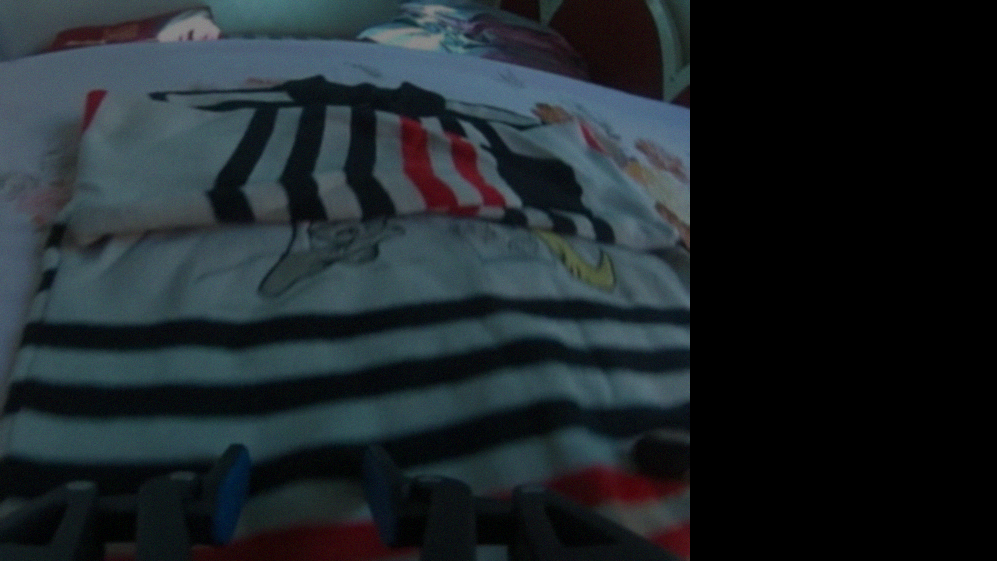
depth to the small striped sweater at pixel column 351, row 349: 19.8 centimetres
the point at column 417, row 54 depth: 61.1 centimetres
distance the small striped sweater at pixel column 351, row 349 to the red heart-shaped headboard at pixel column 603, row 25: 168.7 centimetres
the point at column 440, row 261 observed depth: 25.3 centimetres
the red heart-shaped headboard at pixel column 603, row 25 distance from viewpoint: 127.9 centimetres
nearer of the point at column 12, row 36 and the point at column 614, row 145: The point at column 614, row 145
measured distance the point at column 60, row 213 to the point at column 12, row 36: 192.5 centimetres
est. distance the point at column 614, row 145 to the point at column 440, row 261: 41.2 centimetres
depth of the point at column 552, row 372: 19.0 centimetres
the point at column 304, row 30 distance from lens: 180.4 centimetres
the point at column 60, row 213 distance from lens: 22.9 centimetres
